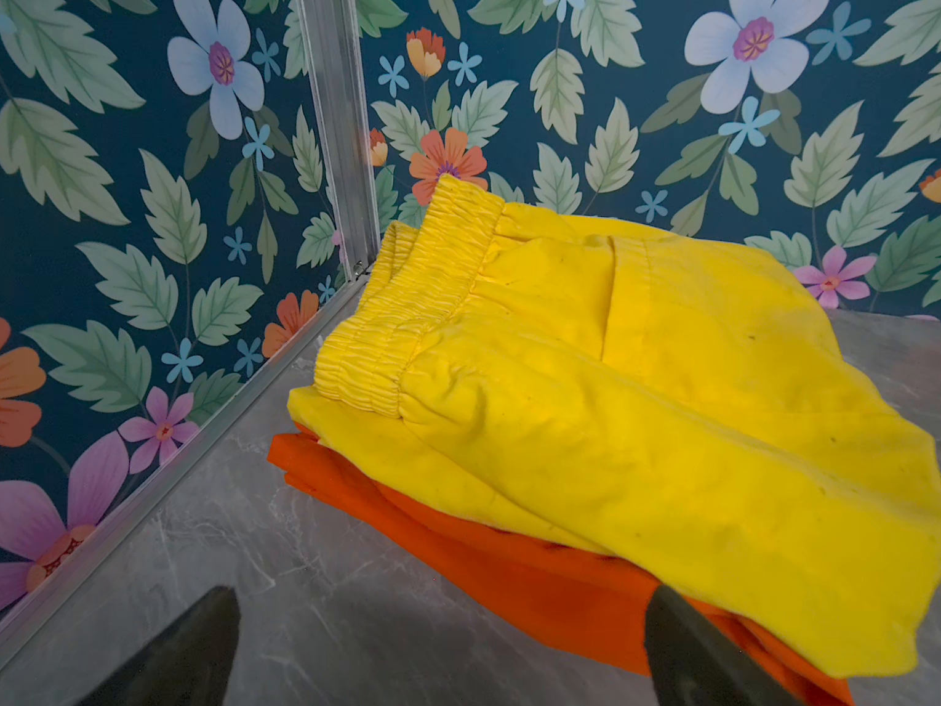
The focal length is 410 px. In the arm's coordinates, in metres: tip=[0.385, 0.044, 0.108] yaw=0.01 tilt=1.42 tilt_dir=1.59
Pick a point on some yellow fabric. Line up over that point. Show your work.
Yellow fabric: at (596, 381)
Going straight down, the gripper lands: below the image
Offset right in the image ≈ 0.069 m
Offset up in the image ≈ 0.100 m
Image right, in the arm's axes = (cos(yaw), sin(yaw)) = (cos(0.01), sin(0.01)) = (1.000, 0.010)
Image up, in the arm's axes = (-sin(yaw), cos(yaw)) = (-0.010, 1.000)
Move = offset right * image right + offset up * image up = 0.069 * (1.000, 0.010) + 0.100 * (-0.010, 1.000) = (0.068, 0.101) m
New position = tip + move = (0.385, 0.044) + (0.068, 0.101) = (0.453, 0.145) m
Distance to move = sqrt(0.068^2 + 0.101^2) = 0.122 m
Lined up before the move (within 0.02 m)? 0.122 >= 0.02, so no
